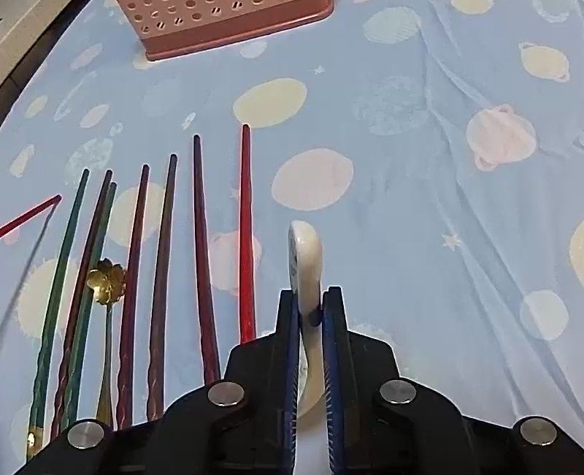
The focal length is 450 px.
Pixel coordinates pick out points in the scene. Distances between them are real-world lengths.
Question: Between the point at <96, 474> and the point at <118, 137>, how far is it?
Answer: 0.321 m

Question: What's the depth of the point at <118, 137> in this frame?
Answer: 0.339 m

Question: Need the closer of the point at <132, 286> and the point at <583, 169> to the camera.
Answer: The point at <583, 169>

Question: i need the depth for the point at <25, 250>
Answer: 0.306 m

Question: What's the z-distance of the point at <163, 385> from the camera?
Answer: 0.216 m

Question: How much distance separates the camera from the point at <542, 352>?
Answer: 0.168 m

